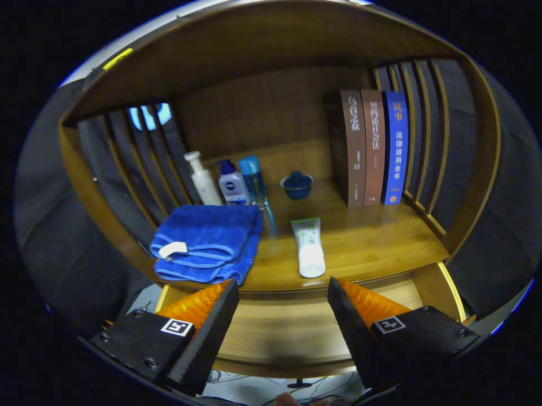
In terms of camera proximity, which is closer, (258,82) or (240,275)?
(240,275)

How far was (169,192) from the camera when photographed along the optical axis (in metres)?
0.383

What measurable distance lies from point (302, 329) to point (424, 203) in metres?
0.380

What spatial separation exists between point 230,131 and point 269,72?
0.206 m

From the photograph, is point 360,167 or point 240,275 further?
point 360,167

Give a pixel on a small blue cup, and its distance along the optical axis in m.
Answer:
[296,185], 0.401 m

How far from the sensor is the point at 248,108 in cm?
40.2

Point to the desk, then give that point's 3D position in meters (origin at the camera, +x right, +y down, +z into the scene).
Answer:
(370, 242), at (0.165, 0.075, 0.272)

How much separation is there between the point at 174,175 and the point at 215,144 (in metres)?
0.146

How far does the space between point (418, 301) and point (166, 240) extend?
1.573ft

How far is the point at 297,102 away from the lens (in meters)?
0.383

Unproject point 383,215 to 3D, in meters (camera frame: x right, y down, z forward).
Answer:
(0.222, 0.027, 0.317)

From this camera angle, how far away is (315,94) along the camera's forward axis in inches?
14.41

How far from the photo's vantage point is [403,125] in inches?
9.25

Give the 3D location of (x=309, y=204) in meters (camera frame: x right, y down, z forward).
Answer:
(0.086, 0.003, 0.411)

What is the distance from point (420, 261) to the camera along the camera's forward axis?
20.1cm

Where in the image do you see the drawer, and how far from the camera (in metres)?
[285,332], 0.252 metres

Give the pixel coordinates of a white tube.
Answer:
[309,248]

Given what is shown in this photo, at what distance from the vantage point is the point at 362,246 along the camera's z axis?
0.879 feet

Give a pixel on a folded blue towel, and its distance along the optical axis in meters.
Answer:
[208,242], 0.269 meters

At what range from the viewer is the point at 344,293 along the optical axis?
10.6cm
